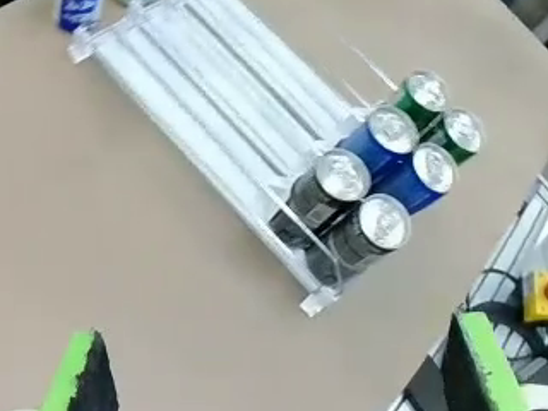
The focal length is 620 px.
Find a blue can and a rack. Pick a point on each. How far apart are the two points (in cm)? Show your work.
Blue can: pixel (422, 182), depth: about 54.9 cm
Rack: pixel (201, 62), depth: about 69.8 cm
Offset in the image plane: about 24.7 cm
Depth offset = 69.8 - 54.9 = 14.9 cm
Straight-line distance = sqrt(offset in the image plane^2 + depth offset^2) = sqrt(24.7^2 + 14.9^2) = 28.8 cm
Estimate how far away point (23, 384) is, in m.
0.48
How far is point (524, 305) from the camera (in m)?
0.86
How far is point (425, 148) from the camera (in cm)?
56.5
